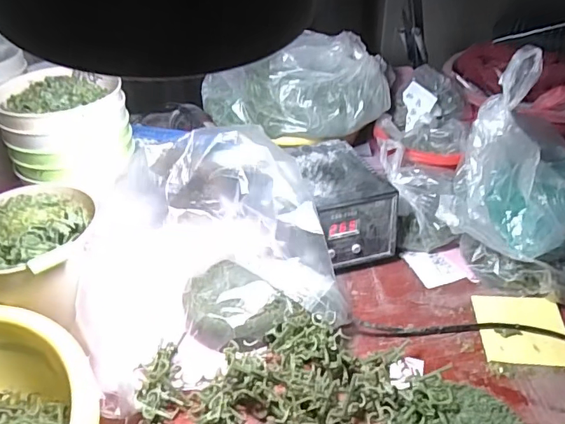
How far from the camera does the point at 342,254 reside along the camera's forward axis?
49.2 centimetres

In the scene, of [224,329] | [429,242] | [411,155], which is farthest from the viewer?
[411,155]

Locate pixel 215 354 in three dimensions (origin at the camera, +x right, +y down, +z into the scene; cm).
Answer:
(-5.9, 12.5, 42.1)

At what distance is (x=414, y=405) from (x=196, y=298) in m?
0.21

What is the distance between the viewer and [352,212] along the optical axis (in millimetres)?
470

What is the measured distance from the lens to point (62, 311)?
14.86 inches

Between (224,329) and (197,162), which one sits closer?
(224,329)

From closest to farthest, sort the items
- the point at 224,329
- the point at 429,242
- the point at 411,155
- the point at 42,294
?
the point at 42,294
the point at 224,329
the point at 429,242
the point at 411,155

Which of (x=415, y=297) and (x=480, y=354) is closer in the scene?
(x=480, y=354)

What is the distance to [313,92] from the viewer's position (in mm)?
555

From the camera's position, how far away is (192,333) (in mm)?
431

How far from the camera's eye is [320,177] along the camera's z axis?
1.639 feet

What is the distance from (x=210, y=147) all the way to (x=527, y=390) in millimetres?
349

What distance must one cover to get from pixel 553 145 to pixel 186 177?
36.3 cm

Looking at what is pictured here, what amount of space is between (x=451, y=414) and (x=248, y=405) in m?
0.16

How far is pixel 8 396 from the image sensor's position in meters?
0.37

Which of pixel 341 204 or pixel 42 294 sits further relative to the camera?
pixel 341 204

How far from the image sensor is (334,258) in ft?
1.60

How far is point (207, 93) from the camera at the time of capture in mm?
630

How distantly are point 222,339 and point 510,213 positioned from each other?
291mm

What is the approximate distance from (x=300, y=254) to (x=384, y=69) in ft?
0.96

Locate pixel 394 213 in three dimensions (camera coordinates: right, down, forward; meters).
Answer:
(0.112, 0.002, 0.482)

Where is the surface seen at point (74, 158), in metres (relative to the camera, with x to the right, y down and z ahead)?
(-0.188, -0.048, 0.432)
